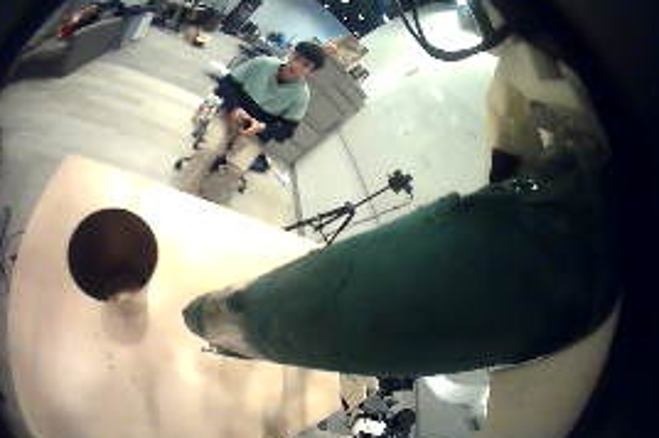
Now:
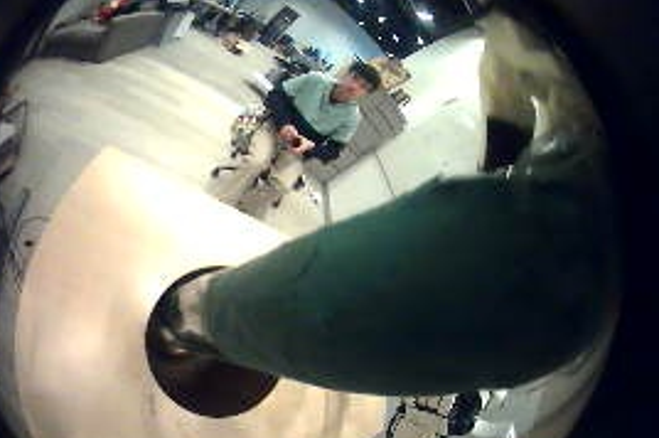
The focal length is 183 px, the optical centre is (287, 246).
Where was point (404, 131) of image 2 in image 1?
[365, 106]
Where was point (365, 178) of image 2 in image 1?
[328, 155]
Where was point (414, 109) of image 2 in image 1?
[374, 83]
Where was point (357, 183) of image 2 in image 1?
[320, 160]
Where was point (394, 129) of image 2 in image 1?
[355, 104]
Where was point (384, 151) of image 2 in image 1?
[346, 127]
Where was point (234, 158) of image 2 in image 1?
[196, 149]
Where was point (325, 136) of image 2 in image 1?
[278, 116]
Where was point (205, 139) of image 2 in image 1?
[167, 134]
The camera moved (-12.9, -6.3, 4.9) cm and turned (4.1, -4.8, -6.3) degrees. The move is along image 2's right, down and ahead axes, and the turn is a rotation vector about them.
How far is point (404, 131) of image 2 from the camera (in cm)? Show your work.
Same point in image 1: (365, 106)
Lens distortion: too large to triangulate
Estimated depth ≈ 163.4 cm
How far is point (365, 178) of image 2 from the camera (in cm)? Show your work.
Same point in image 1: (328, 155)
Lens distortion: too large to triangulate
Estimated depth ≈ 190.5 cm
